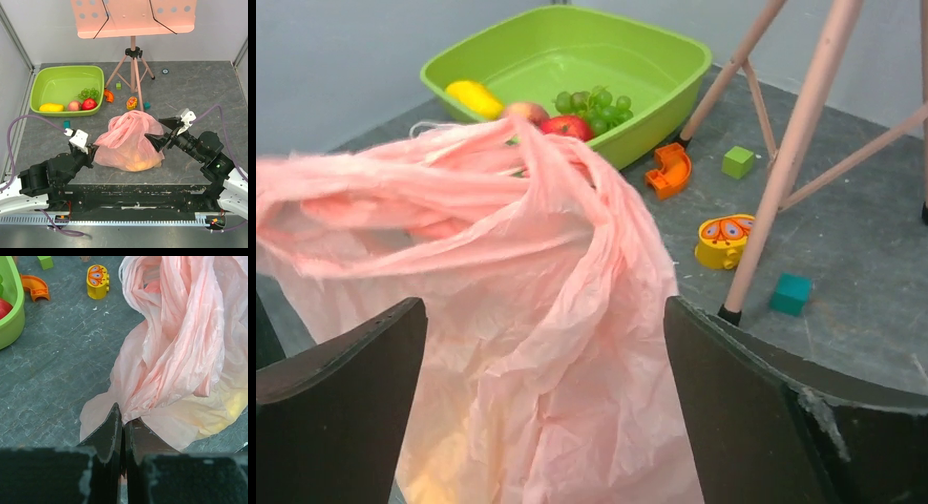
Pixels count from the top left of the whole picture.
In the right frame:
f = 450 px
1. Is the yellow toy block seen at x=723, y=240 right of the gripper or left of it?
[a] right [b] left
a
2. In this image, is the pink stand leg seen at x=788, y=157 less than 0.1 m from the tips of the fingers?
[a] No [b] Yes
a
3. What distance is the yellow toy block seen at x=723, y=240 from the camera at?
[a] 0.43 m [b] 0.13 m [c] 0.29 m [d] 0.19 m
a
